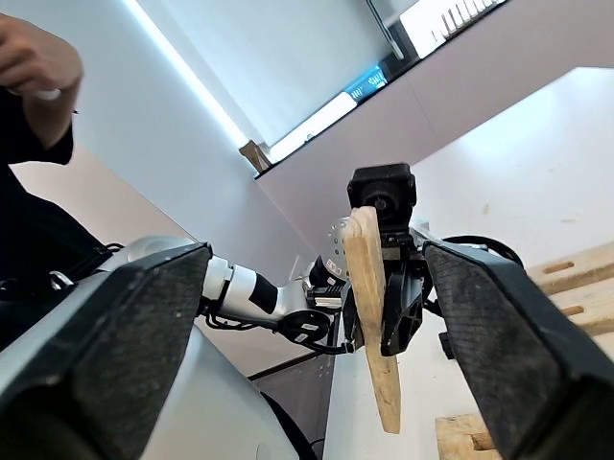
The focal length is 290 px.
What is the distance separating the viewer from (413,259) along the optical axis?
0.218 m

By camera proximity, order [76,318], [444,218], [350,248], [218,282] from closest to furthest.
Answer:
[76,318], [350,248], [218,282], [444,218]

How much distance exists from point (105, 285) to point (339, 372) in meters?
0.457

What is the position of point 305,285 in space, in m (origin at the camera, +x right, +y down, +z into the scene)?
(-0.011, 0.064, 0.416)

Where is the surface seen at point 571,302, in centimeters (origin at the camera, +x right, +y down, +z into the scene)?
(27.2, 6.6, 30.6)

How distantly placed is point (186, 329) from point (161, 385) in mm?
16

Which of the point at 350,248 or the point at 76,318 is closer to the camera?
the point at 76,318

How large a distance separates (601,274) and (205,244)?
406 millimetres

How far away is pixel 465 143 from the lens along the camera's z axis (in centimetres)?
84.9

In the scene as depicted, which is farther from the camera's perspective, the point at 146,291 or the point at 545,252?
the point at 545,252

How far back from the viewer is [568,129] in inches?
22.78

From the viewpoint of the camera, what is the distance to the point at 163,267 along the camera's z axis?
73 millimetres

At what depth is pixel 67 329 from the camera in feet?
0.171

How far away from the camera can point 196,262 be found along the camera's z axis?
89 millimetres

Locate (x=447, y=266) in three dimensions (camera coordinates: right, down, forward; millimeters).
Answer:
(40, 8, 86)

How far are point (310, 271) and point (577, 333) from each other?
14.89 inches

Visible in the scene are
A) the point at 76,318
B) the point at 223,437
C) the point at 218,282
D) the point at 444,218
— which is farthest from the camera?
the point at 444,218

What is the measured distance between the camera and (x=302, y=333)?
400 mm

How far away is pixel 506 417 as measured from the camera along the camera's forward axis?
6.4cm

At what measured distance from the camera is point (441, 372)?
1.160 feet

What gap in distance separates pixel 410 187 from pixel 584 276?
0.250 m

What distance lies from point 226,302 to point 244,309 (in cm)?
2.5
